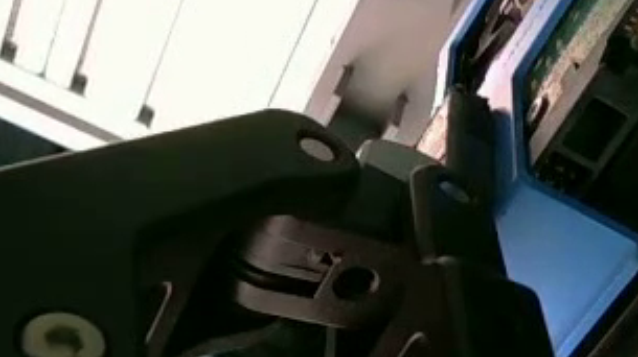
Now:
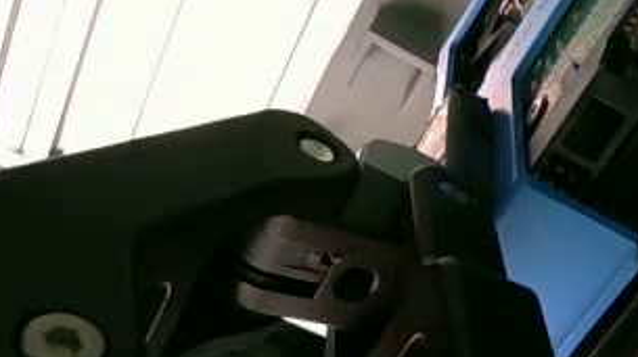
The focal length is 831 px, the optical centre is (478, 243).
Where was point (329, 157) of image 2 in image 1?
on the gripper
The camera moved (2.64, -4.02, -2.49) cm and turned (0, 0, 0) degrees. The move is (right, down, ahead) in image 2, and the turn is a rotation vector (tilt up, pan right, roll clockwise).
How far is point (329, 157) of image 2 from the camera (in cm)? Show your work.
In image 1: it moves with the camera, so can't triangulate
Depth by eye ~ 10.8 cm
